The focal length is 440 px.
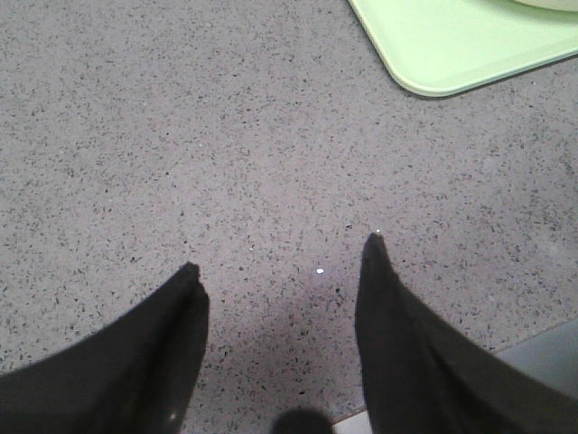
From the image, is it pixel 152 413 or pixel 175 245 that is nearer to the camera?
pixel 152 413

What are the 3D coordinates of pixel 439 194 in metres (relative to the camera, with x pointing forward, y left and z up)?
(0.286, -0.096, 0.001)

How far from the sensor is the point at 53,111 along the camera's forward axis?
12.90 inches

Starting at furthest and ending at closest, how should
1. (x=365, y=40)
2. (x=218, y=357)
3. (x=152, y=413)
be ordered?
(x=365, y=40) > (x=218, y=357) > (x=152, y=413)

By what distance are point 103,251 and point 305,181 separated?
0.446 feet

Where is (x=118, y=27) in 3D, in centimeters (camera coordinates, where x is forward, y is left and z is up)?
(36.2, 13.9, 13.7)

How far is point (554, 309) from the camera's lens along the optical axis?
9.94 inches

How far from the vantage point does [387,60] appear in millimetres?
325

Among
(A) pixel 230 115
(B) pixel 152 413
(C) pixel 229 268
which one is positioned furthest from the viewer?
(A) pixel 230 115

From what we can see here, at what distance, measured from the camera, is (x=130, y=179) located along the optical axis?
30.1cm

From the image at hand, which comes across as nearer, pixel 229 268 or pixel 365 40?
pixel 229 268

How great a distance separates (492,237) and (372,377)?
0.195 meters

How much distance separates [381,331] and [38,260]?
0.249m

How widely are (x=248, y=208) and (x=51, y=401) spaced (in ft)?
0.748

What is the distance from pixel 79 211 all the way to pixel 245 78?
0.492 ft

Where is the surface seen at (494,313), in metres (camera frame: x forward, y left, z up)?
(0.253, -0.116, -0.066)

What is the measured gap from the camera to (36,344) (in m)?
0.256

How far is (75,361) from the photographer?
7.2 centimetres

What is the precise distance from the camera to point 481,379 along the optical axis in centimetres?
7.0

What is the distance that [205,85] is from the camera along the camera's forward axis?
33.3 cm

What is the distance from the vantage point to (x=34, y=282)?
27.2cm

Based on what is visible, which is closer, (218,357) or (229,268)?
(218,357)
